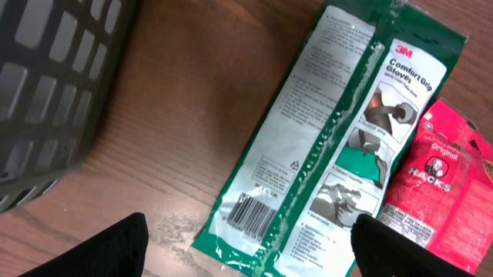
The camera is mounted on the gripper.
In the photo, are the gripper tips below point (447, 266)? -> no
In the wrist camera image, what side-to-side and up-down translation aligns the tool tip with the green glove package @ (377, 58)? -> right by 4.7 inches / up by 1.5 inches
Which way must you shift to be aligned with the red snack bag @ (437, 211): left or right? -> right
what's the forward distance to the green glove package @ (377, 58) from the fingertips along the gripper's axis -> 6.6 inches
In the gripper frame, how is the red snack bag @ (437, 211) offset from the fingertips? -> right by 6.4 inches / down by 3.0 inches / forward by 3.7 inches
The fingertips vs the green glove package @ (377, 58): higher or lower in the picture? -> lower
